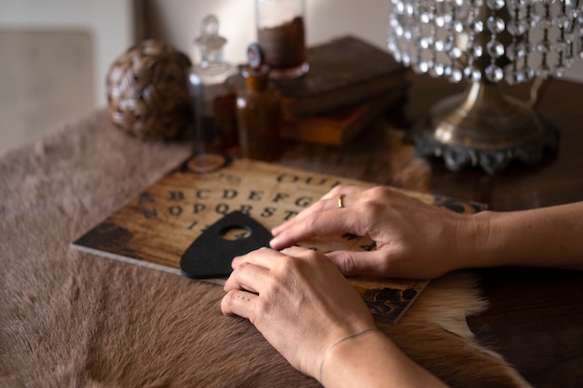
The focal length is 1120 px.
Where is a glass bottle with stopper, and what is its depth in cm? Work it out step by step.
Pixel: (212, 93)
Edge pixels: (209, 15), (215, 151)
Size in the image = sqrt((215 - 209)^2 + (151 - 15)^2) = 136 px
Real size: about 14.1 cm
Distance from the camera = focal length * real size / size in the image = 1120 * 14.1 / 136 = 116.1 cm
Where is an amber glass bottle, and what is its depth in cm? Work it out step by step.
Pixel: (258, 113)
Edge pixels: (254, 45), (261, 159)
Size in the image = sqrt((261 - 254)^2 + (159 - 45)^2) = 114 px
Real size: about 11.7 cm
Distance from the camera = focal length * real size / size in the image = 1120 * 11.7 / 114 = 114.9 cm
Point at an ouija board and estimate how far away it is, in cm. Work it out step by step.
Pixel: (243, 194)
Edge pixels: (78, 238), (483, 207)
Size in the image = sqrt((483 - 78)^2 + (238 - 207)^2) = 406 px
Real size: about 38.4 cm
Distance from the camera = focal length * real size / size in the image = 1120 * 38.4 / 406 = 105.9 cm
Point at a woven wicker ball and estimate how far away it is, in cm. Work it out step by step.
Pixel: (150, 91)
Edge pixels: (145, 40), (154, 139)
Size in the image = sqrt((154 - 145)^2 + (139 - 40)^2) = 99 px
Real size: about 10.4 cm
Distance from the camera = focal length * real size / size in the image = 1120 * 10.4 / 99 = 117.7 cm
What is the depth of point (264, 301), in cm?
89.6
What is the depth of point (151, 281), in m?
0.965
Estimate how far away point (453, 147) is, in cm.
112.3
